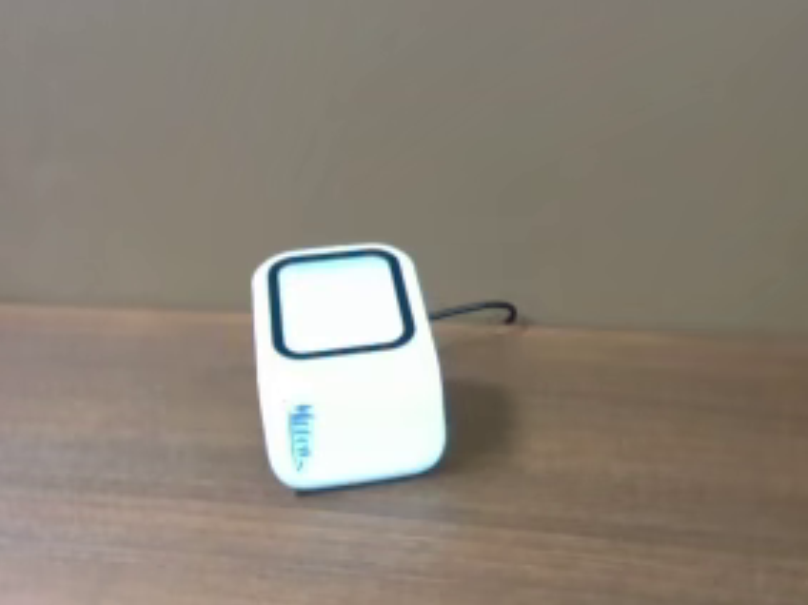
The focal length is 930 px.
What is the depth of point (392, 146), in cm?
61.7
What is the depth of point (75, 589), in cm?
41.0
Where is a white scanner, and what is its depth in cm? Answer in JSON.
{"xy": [349, 375], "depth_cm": 46.2}
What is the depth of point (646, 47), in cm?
56.3
